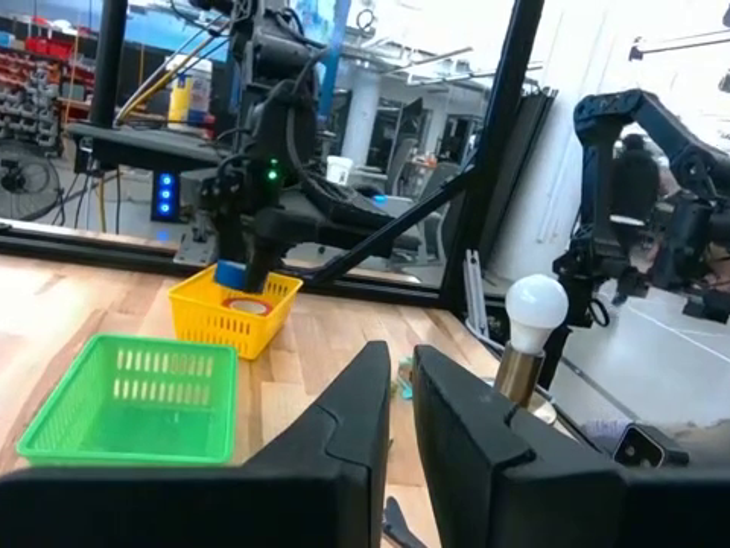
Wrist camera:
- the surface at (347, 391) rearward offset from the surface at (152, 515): 4.5 cm
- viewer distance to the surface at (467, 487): 7.0 cm
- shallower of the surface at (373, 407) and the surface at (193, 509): the surface at (193, 509)
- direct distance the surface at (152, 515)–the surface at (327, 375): 53.0 cm
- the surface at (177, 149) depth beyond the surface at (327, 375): 44.2 cm
